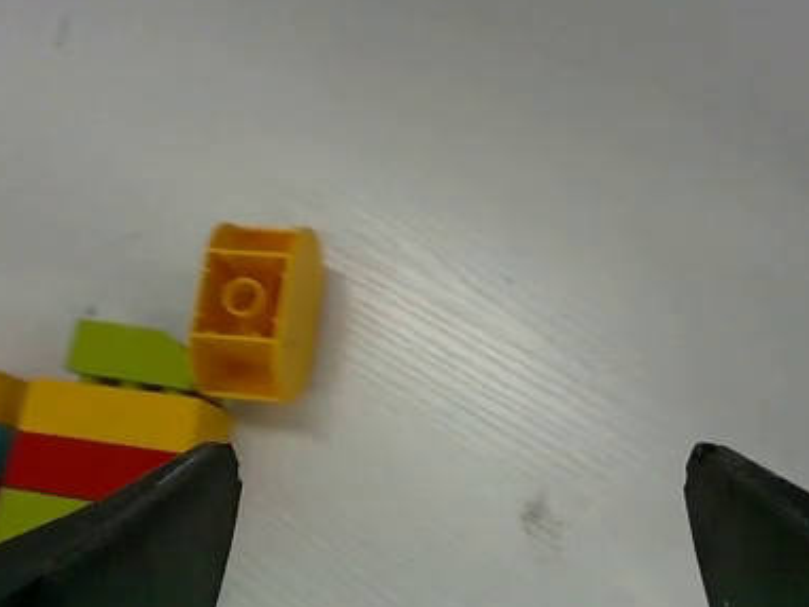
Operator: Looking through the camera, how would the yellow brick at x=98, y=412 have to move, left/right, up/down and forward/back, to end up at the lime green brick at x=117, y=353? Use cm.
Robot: right 0.4, up 2.0, forward 0.7
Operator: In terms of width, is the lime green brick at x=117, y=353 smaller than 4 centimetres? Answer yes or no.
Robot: yes
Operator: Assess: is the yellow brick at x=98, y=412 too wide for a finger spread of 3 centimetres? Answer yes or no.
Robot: no
